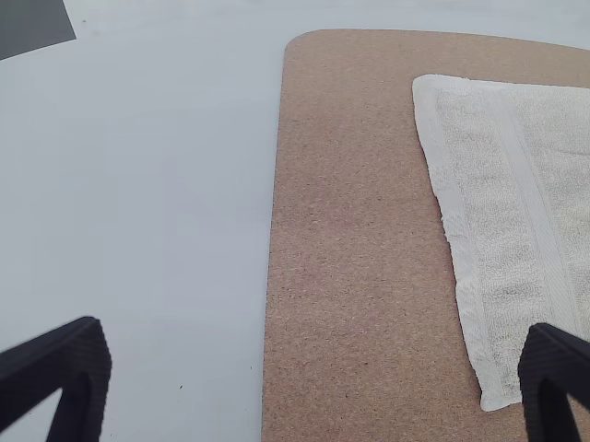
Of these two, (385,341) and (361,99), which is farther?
(361,99)

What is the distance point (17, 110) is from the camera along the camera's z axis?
0.428 metres

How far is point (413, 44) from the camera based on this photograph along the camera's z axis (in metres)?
0.437

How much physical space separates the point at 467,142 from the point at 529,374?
0.305 m

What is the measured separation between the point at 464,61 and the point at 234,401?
345 millimetres

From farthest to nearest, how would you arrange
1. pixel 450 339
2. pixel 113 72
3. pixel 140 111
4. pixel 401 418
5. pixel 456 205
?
pixel 113 72, pixel 140 111, pixel 456 205, pixel 450 339, pixel 401 418

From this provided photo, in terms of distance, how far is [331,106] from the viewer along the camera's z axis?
1.298 feet

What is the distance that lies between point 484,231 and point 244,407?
0.635 ft

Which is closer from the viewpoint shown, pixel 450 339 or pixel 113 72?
pixel 450 339

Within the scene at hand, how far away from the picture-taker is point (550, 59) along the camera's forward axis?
43.0cm

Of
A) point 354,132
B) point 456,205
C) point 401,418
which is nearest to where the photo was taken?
point 401,418

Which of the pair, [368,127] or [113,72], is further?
[113,72]

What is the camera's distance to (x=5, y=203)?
0.364 metres

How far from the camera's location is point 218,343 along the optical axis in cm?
29.9

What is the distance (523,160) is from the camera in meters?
0.362

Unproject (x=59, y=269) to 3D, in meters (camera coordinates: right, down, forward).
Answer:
(-0.190, 0.029, 0.329)

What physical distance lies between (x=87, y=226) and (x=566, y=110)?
410 millimetres

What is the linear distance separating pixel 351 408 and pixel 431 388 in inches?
1.89

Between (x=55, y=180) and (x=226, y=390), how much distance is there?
233mm

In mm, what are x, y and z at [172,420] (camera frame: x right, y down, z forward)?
(-86, 113, 273)

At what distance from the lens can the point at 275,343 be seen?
29.5 cm

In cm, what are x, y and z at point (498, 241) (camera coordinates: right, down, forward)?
(12.2, 0.8, 32.6)

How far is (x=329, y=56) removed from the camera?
1.410 feet
